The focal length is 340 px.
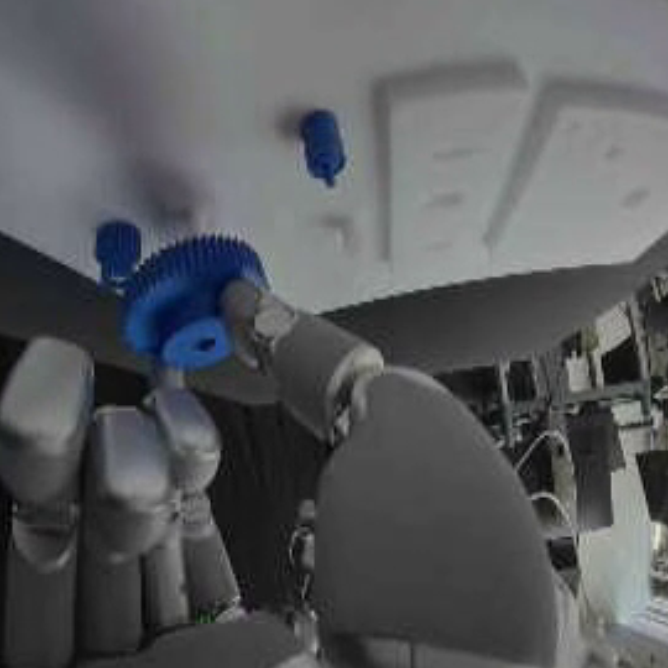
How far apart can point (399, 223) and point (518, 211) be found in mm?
69

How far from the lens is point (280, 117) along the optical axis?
0.364 ft

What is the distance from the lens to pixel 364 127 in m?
0.122

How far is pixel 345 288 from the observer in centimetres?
24.8

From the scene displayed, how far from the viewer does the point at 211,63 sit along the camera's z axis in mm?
85

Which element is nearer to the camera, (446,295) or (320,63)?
(320,63)

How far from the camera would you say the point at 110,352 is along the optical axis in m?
0.276

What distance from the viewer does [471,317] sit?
0.365m

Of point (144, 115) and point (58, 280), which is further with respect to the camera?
point (58, 280)

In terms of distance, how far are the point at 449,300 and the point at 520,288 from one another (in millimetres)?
70

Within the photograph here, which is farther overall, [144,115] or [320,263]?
[320,263]

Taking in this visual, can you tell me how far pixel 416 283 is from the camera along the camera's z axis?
0.254 m

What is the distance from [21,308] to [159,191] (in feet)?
0.484

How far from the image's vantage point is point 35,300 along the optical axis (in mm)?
162

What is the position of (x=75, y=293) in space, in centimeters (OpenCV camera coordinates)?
(-16.3, -2.9, 17.3)

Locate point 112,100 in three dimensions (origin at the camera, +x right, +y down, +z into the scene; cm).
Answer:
(-6.3, -6.3, 8.2)
